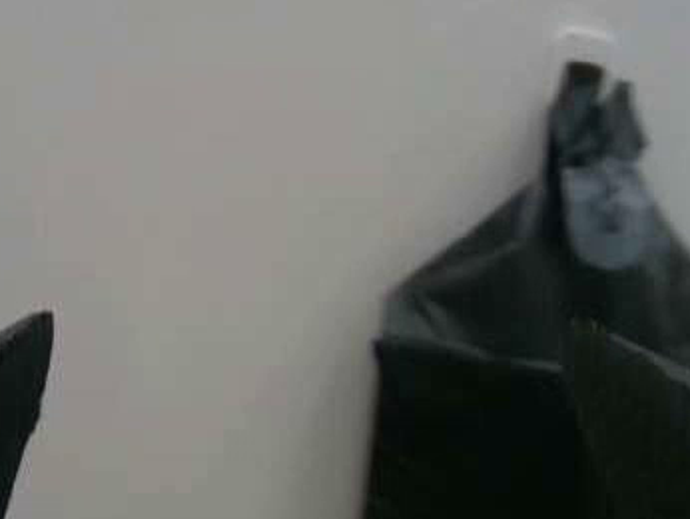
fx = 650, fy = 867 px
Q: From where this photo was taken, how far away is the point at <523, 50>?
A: 54.0 cm
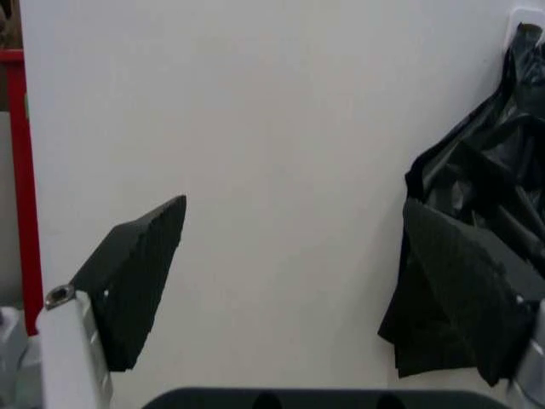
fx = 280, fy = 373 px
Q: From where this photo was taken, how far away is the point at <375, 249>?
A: 46.6 cm
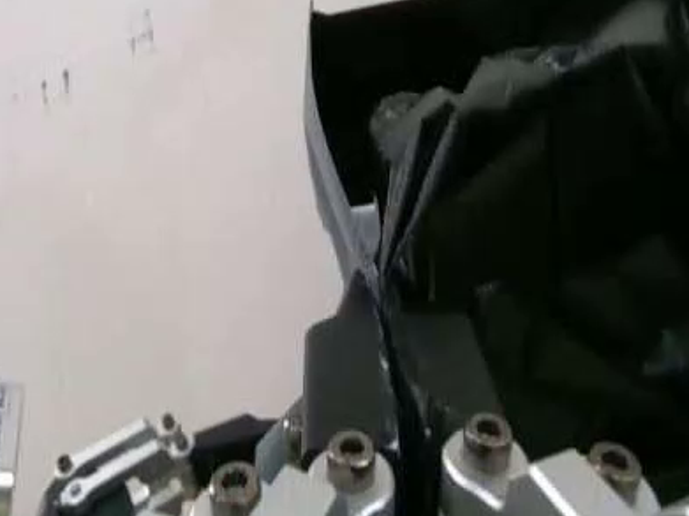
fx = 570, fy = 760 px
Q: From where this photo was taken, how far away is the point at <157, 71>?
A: 47.0 cm
